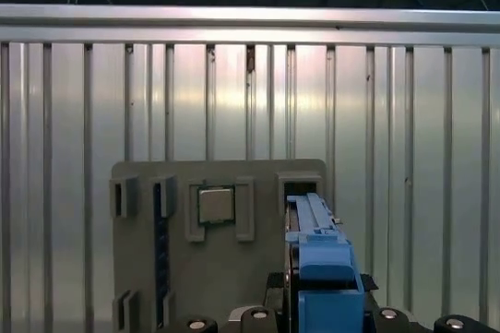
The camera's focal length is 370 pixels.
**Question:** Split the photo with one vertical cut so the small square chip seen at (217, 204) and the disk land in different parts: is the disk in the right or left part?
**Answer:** right

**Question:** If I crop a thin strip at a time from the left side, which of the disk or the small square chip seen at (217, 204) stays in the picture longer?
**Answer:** the disk

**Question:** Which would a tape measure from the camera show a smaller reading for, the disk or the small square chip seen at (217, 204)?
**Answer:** the disk

